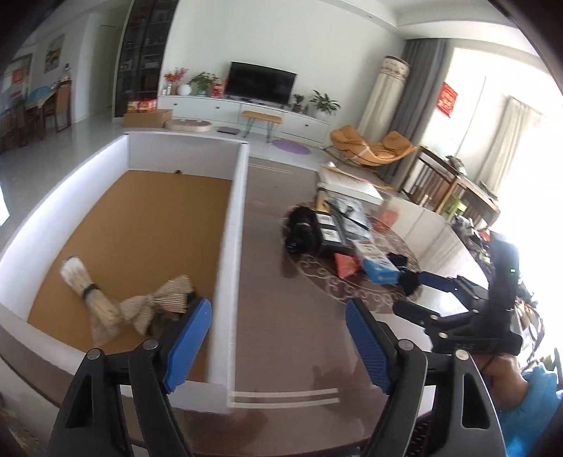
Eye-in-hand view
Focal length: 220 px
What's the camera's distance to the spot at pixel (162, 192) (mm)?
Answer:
387 millimetres
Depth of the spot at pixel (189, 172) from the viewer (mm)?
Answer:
453 millimetres
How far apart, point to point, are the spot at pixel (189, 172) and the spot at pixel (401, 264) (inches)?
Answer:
19.8 inches
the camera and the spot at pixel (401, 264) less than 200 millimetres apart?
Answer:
nope
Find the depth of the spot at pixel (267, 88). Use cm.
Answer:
235.3 centimetres
